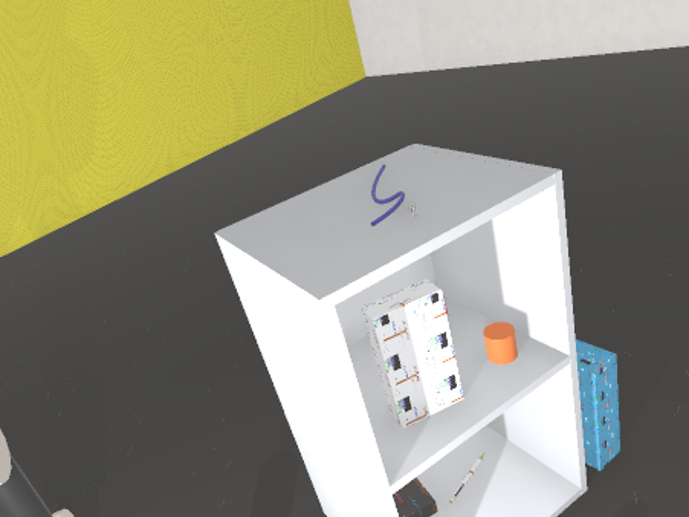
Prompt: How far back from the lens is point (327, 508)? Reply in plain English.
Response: It's 39.1 inches away.

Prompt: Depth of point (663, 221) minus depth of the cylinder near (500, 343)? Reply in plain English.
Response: The gap is 31.7 inches.

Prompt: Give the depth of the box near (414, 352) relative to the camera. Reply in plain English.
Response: I'd say 28.9 inches.

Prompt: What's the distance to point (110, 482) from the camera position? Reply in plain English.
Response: Depth: 49.4 inches.

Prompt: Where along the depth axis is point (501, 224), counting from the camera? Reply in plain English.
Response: 32.2 inches from the camera.

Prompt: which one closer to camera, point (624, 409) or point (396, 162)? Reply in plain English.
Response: Point (396, 162), I think.

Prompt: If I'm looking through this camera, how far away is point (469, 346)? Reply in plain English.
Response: The camera is 35.0 inches from point (469, 346).

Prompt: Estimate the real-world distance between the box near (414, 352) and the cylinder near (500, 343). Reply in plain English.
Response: About 6.0 inches, straight-line.

